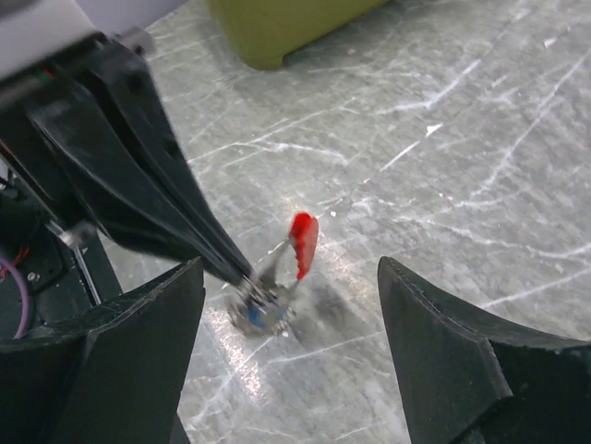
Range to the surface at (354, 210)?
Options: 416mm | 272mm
416mm
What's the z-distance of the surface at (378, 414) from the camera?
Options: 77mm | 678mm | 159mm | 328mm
328mm
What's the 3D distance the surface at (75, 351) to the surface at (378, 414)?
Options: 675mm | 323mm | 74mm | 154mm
323mm
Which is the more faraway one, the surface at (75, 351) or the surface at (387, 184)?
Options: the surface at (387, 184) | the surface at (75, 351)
the surface at (387, 184)
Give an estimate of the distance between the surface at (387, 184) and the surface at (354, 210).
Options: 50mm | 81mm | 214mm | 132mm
50mm
